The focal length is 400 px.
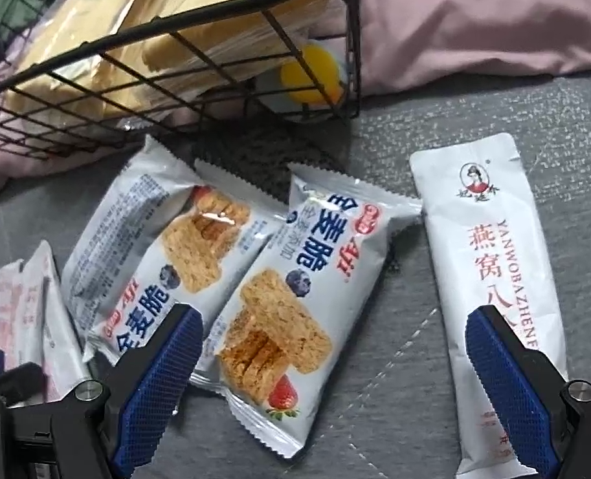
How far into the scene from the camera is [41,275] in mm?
246

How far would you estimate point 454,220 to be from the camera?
179 mm

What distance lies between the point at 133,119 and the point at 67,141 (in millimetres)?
85

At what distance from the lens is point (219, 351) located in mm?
165

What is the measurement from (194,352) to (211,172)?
12.4 cm

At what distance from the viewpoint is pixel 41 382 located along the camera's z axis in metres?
0.210

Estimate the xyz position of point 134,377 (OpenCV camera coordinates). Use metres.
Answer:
(-0.036, 0.032, 0.081)

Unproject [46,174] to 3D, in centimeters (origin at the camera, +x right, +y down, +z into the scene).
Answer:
(-21.8, -4.9, 29.6)

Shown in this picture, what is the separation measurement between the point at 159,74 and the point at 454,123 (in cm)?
15.6

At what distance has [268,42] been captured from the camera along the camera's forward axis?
0.154 metres

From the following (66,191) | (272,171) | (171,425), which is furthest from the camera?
(66,191)

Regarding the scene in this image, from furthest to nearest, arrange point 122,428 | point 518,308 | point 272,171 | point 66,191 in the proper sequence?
point 66,191 → point 272,171 → point 518,308 → point 122,428

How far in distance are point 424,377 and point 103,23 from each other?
0.275m

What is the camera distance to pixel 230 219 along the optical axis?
0.195 meters

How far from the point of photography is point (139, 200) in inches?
8.02

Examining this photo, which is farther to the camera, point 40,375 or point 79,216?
point 79,216

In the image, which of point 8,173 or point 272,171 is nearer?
point 272,171

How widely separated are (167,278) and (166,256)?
0.011 metres

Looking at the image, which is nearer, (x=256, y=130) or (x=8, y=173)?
(x=256, y=130)

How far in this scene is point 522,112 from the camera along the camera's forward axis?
18.7cm

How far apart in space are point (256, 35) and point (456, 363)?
163mm

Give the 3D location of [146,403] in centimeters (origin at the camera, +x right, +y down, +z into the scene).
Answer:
(-3.3, 3.7, 7.9)

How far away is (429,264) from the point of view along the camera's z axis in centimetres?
17.9
